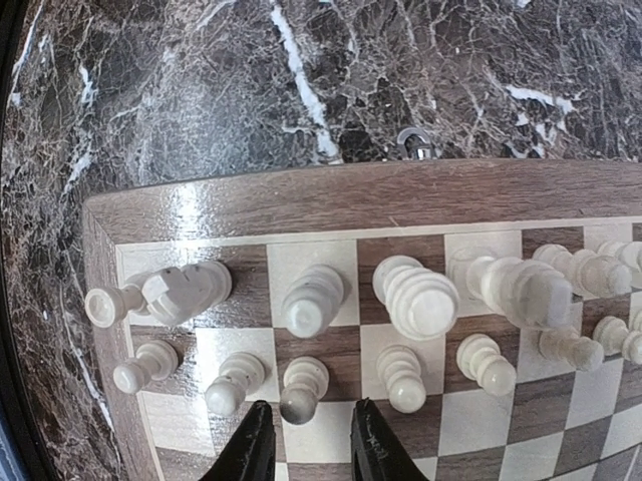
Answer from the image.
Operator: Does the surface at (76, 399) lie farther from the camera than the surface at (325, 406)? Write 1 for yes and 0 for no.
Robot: 1
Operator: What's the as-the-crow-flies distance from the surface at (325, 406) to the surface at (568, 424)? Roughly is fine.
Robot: Roughly 4 inches
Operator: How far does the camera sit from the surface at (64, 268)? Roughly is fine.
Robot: Roughly 6 inches
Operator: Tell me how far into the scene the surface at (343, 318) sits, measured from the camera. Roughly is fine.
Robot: Roughly 5 inches
